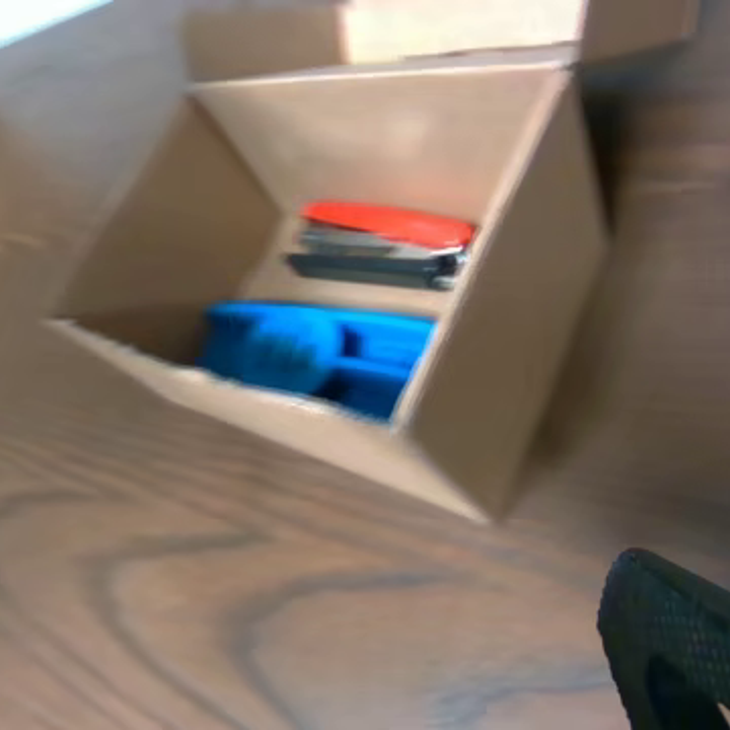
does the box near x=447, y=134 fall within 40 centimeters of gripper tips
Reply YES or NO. YES
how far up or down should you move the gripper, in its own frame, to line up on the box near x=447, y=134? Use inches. up 1.8 inches
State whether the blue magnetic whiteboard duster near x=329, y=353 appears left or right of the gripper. right
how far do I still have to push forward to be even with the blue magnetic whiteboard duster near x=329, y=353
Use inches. about 7.7 inches
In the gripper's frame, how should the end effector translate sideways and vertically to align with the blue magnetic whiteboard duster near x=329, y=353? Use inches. right 0.7 inches, then down 1.8 inches
